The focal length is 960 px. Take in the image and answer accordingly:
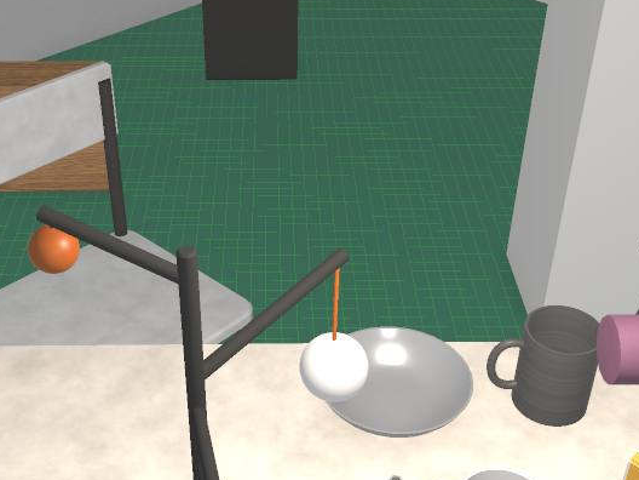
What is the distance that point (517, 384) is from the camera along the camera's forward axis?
110.3cm

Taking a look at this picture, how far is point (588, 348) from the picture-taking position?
3.616ft

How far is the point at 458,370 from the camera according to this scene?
111.9cm

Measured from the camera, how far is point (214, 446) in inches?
41.41

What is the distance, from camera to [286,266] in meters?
2.783

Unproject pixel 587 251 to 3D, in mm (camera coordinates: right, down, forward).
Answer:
(655, 28, 2373)

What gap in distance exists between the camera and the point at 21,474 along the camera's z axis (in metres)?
1.011

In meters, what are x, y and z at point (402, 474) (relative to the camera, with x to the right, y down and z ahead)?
(0.088, 0.250, 1.026)

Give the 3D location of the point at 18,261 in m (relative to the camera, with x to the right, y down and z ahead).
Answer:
(-0.871, 0.061, 2.772)

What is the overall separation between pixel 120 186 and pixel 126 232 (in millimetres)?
118

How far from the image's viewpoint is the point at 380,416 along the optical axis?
109.2 cm

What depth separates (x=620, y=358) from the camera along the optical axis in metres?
0.850

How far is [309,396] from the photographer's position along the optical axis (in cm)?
112.0
